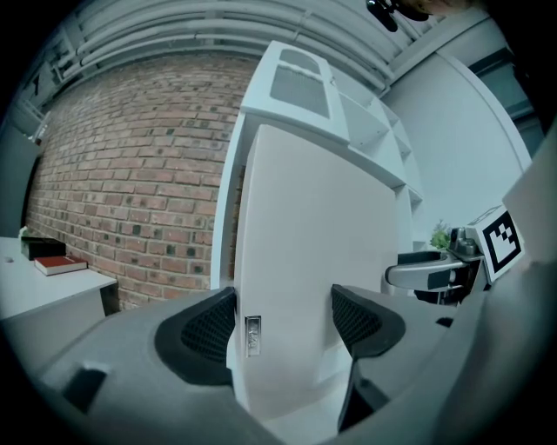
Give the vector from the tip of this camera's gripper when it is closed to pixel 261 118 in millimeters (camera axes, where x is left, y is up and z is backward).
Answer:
(57, 300, -151)

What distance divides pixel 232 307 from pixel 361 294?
81 millimetres

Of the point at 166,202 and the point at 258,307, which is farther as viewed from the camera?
the point at 166,202

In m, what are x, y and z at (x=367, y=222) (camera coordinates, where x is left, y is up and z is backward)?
(-0.081, 0.000, -0.113)

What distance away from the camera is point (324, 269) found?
9.0 centimetres

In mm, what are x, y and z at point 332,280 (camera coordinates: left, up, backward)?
(-38, -44, -92)

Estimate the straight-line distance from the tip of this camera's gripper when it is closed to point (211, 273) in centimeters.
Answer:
15.3

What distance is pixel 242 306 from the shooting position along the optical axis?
6.7 centimetres

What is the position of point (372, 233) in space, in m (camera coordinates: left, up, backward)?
(-0.089, -0.010, -0.115)

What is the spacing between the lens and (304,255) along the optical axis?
0.085 metres

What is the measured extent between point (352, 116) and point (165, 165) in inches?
34.47

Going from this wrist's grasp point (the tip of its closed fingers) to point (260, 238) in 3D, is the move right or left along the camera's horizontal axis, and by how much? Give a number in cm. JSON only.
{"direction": "left", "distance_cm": 2.1}

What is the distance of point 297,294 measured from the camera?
79mm

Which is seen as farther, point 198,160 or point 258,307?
point 198,160

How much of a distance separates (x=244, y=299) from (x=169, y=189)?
0.597 m

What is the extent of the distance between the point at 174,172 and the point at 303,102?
54.6 centimetres

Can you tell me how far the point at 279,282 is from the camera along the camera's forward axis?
7.6 cm

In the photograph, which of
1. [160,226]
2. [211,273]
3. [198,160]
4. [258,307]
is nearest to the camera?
[258,307]

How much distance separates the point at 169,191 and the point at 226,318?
1.929 feet

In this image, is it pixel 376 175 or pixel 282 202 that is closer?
pixel 282 202

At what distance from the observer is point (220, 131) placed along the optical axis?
1.697 feet

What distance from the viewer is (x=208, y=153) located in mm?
494

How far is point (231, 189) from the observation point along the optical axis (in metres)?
0.254

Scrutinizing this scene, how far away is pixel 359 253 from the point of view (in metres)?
0.105

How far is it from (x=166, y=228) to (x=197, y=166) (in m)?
0.282

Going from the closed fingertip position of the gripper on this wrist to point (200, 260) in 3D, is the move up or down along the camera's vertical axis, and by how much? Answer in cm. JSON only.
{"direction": "down", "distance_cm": 9.0}

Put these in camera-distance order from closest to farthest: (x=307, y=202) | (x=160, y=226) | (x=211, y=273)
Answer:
1. (x=307, y=202)
2. (x=211, y=273)
3. (x=160, y=226)
